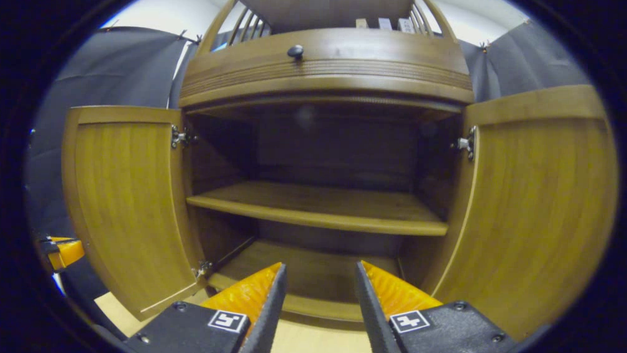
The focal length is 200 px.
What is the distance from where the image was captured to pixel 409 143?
51.0cm

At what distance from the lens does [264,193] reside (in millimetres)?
445

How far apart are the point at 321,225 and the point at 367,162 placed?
1.015 feet

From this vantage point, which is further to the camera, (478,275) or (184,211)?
(184,211)

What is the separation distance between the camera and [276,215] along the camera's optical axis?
0.32m

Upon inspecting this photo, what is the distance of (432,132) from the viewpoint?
0.38 m

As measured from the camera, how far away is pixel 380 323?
2.40 inches

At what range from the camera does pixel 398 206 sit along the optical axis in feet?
1.25

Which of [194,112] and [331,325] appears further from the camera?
[331,325]

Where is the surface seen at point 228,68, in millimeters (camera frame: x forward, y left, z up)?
(296, 157, 229)

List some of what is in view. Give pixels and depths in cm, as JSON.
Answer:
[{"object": "shoe cabinet", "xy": [326, 71], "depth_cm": 25.6}]

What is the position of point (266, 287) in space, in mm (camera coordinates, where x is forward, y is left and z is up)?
(103, 30, -77)

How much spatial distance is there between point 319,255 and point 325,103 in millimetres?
572

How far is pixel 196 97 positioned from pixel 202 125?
0.308 feet

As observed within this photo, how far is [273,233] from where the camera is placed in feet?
2.33

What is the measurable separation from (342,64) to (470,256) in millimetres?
365

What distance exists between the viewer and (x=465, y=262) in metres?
0.20

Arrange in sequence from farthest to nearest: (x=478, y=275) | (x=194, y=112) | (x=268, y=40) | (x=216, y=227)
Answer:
1. (x=216, y=227)
2. (x=194, y=112)
3. (x=268, y=40)
4. (x=478, y=275)
